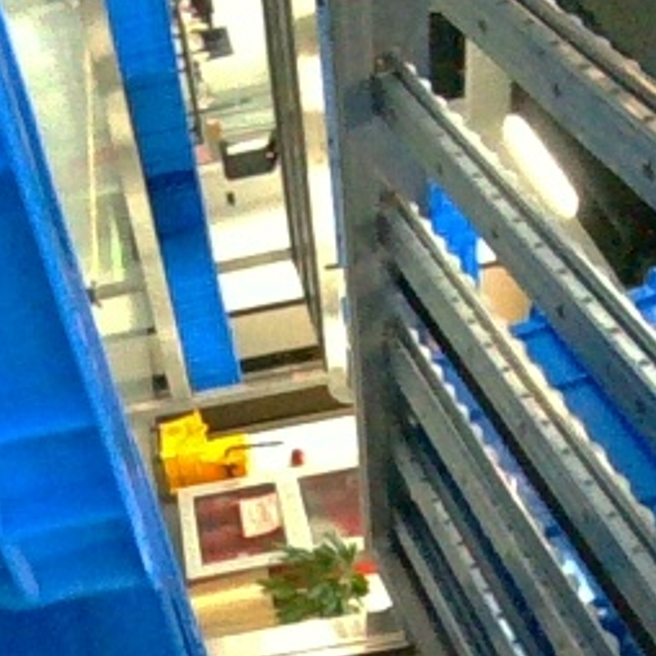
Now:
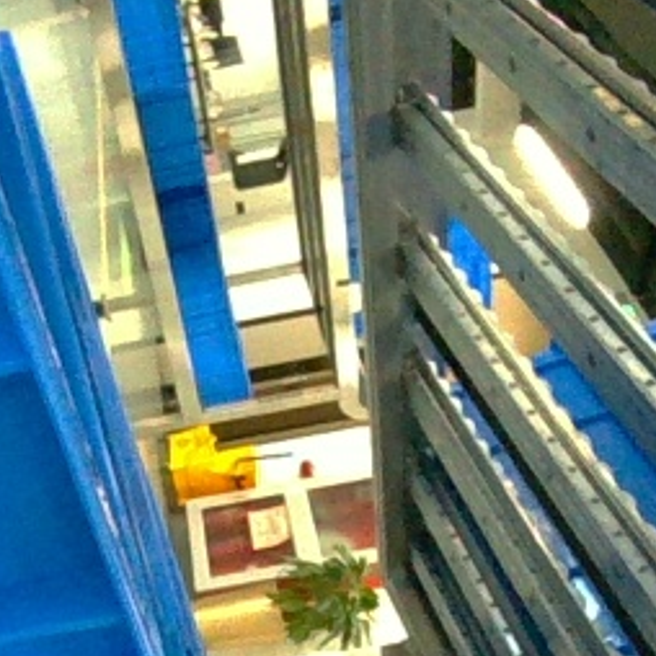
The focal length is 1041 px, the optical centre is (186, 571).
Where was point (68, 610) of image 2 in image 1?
[47, 416]
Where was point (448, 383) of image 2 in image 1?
[429, 351]
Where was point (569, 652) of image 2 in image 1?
[545, 605]
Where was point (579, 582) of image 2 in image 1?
[556, 539]
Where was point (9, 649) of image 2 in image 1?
out of view
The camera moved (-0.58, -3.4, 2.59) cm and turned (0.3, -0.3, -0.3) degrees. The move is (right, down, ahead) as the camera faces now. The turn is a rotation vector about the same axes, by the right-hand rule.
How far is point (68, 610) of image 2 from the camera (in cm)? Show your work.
Same point in image 1: (47, 416)
Lens distortion: small
With the camera's turn undone = (47, 416) rotated by (-0.3, 0.3, 0.3) degrees = (53, 421)
Shift in y = 421 - 610 = -189 px
Pixels from centre = 421 - 571 = -150 px
Depth = (focal length * move down - pixels from centre * move ahead) / shift = (1041 * (-3.4) - (-150) * 2.59) / (-189) = (-3539.4 - (-388.5)) / (-189) = -3150.9 / (-189) = 16.7 cm
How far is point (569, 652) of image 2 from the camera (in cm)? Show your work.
Same point in image 1: (545, 605)
Lens distortion: small
With the camera's turn undone = (545, 605) rotated by (-0.3, 0.3, 0.3) degrees = (551, 612)
Shift in y = 612 - 652 = -40 px
Pixels from centre = 612 - 571 = 41 px
Depth = (focal length * move down - pixels from centre * move ahead) / shift = (1041 * (-3.4) - 41 * 2.59) / (-40) = (-3539.4 - 106.19) / (-40) = -3645.59 / (-40) = 91.1 cm
